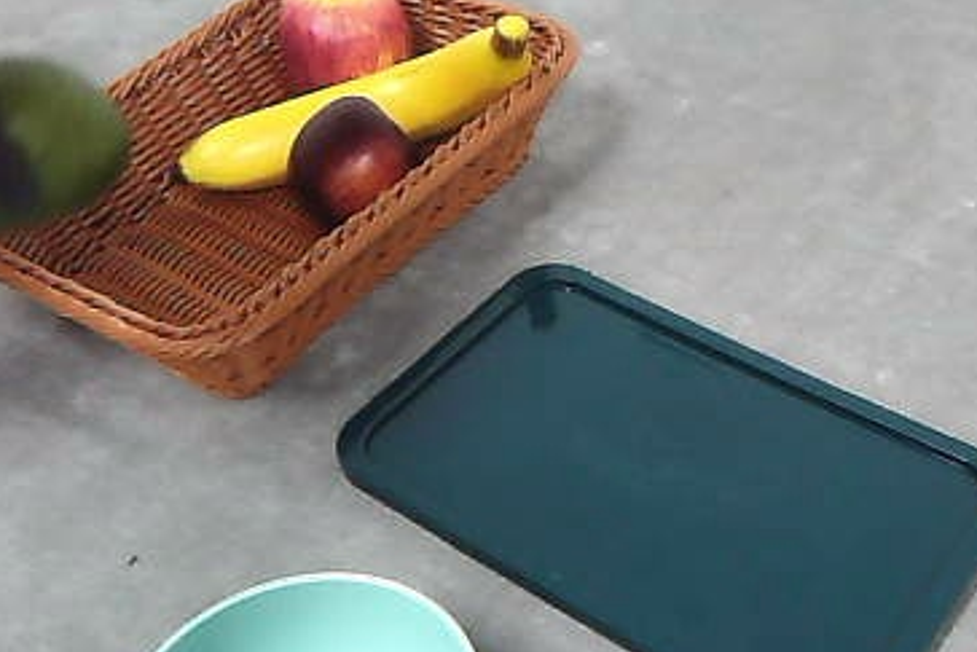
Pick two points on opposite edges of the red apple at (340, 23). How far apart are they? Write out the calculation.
Actual span ≈ 7.0 cm
Opposite edges: (279, 39), (401, 9)
Span in pixels = √((401 − 279)² + (39 − 9)²) = 126 px
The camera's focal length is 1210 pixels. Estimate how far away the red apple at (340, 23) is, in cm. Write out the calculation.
Depth = focal length × actual span ÷ span in pixels = 1210 × 7.0 ÷ 126 = 67.2 cm
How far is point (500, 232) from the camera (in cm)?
63.9
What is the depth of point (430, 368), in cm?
56.7
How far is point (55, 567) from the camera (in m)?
0.505
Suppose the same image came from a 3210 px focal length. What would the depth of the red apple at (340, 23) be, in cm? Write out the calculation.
Depth = focal length × actual span ÷ span in pixels = 3210 × 7.0 ÷ 126 = 178.3 cm
